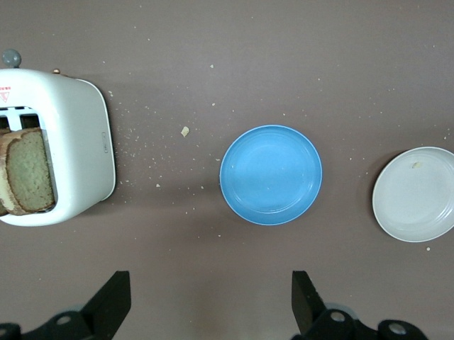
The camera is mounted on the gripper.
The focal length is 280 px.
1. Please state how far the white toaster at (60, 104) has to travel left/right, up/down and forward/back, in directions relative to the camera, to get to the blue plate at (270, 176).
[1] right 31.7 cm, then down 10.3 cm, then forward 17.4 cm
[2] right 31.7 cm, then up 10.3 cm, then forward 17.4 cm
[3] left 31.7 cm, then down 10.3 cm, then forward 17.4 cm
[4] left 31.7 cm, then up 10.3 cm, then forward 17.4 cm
[1] right 31.7 cm, then down 10.3 cm, then forward 17.4 cm
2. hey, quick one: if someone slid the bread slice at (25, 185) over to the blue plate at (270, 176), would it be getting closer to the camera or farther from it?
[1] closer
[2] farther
[2] farther
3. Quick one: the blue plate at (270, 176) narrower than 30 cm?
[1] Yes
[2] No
[1] Yes
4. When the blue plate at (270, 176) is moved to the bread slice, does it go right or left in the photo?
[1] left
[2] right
[1] left
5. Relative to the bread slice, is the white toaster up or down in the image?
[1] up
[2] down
[1] up
